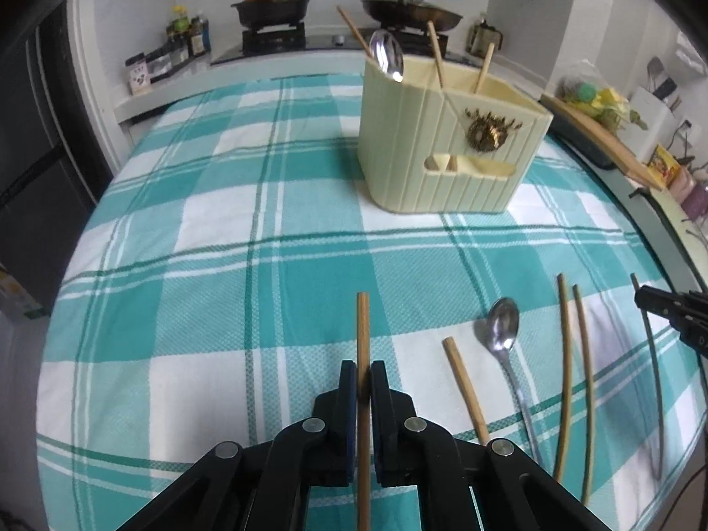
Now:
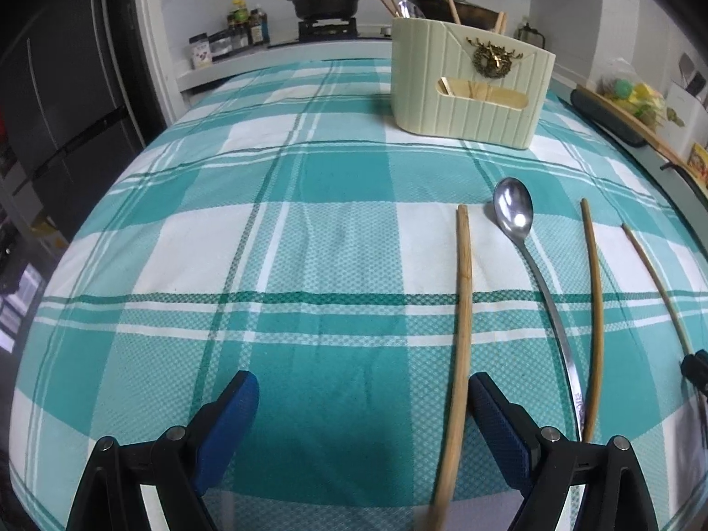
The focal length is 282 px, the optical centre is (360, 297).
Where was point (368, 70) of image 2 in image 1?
[323, 92]
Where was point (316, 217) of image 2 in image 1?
[317, 369]
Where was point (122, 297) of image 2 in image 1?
[140, 460]
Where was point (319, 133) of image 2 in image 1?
[288, 220]
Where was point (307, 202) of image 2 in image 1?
[303, 346]
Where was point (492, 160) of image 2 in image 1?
[475, 241]
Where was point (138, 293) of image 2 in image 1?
[158, 459]
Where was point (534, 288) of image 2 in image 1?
[516, 410]
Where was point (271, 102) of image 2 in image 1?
[221, 153]
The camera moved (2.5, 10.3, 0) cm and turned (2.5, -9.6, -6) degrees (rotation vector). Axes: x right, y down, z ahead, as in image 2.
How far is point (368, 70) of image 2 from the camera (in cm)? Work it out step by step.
Match in image 1: (323, 92)
Lens distortion: too large to triangulate
Estimated depth ≈ 43.4 cm
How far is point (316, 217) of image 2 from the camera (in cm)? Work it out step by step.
Match in image 1: (317, 369)
Lens distortion: small
Without the rotation = (317, 369) rotated by (-2.5, 9.6, 6) degrees = (356, 379)
Parallax in y = 379 - 217 = 162 px
Pixels from centre = 379 - 297 = 82 px
Depth = (focal length · move down - pixels from centre · move ahead) / parallax = (282 · 10.3 - 82 · 0) / 162 = (2904.6 - 0) / 162 = 2904.6 / 162 = 17.9 cm
